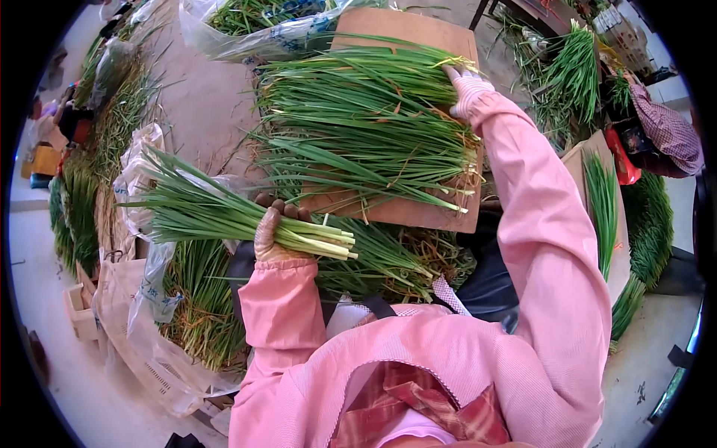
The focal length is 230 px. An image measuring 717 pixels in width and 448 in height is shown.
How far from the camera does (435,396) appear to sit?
0.371 feet

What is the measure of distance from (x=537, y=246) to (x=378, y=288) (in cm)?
39.5

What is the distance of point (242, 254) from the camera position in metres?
0.34

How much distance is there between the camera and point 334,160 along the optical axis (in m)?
0.39

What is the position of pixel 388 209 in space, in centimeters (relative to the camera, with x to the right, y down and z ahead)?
(4.8, -3.2, 41.2)

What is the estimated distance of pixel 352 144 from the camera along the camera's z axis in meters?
0.40

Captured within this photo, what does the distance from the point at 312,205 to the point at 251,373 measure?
31.5 centimetres

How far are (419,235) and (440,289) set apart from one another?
15.4cm

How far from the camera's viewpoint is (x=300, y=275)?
11.69 inches

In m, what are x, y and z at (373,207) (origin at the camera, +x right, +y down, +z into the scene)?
(0.022, -0.035, 0.410)

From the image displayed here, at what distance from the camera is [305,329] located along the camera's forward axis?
11.94 inches

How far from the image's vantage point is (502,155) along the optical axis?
271 millimetres

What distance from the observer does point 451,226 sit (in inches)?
16.39

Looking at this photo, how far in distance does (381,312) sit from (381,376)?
0.16 m

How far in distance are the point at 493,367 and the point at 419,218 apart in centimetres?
30.3

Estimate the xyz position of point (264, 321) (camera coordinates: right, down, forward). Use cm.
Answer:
(-13.2, 13.0, 27.5)

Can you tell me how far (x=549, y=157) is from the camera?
207mm
